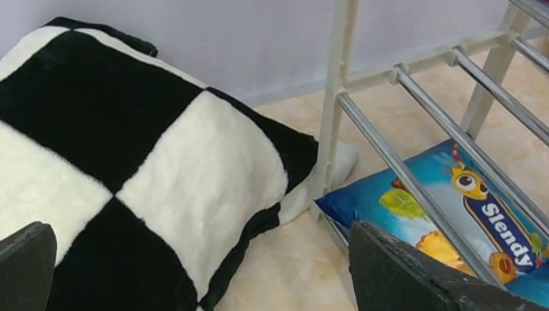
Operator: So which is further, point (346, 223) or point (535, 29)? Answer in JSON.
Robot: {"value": "point (535, 29)"}
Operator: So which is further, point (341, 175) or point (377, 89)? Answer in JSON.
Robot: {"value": "point (377, 89)"}
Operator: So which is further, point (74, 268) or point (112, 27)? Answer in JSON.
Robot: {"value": "point (112, 27)"}
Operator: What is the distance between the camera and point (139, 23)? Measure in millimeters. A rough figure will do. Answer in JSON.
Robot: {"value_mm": 600}
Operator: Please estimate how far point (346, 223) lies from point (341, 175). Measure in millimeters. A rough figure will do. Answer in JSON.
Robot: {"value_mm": 97}
